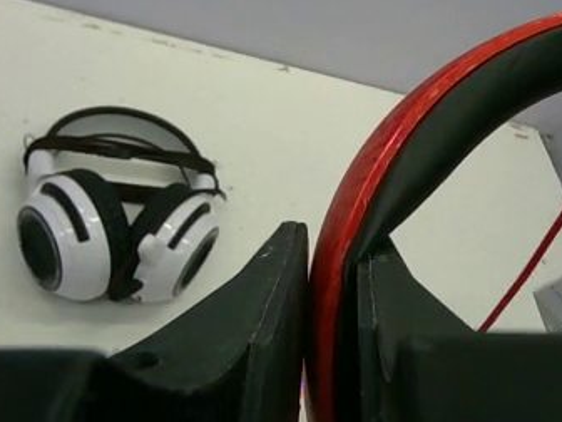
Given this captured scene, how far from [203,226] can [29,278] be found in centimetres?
14.3

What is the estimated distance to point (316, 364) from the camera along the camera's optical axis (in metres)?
0.119

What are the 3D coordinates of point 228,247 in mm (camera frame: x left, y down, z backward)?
(48, 33, -637)

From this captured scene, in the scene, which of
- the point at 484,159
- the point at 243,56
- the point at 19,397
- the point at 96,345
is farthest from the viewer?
the point at 484,159

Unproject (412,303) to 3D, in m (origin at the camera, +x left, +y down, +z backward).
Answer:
(-0.019, 0.013, -0.095)

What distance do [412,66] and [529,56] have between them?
2.495 feet

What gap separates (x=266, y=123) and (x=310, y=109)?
0.236 feet

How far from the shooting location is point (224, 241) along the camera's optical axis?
639 millimetres

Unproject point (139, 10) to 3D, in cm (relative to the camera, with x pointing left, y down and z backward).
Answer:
(15.6, -22.3, -73.6)

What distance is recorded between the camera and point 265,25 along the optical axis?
77.2cm

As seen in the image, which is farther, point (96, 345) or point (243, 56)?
point (243, 56)

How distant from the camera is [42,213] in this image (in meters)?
0.488

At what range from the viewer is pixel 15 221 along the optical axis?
56.5 centimetres

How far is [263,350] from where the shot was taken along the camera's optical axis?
83mm

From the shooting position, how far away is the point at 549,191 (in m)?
0.921

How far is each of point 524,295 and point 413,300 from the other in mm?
737

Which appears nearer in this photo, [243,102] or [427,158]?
[427,158]

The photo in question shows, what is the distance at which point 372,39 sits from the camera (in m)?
0.809

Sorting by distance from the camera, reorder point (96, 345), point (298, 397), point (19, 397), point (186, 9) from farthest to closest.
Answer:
point (186, 9) → point (96, 345) → point (298, 397) → point (19, 397)

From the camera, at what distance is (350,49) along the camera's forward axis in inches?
32.24

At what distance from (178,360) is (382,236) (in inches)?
2.26

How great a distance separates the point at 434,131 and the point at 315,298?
39 millimetres

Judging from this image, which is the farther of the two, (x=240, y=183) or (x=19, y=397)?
(x=240, y=183)
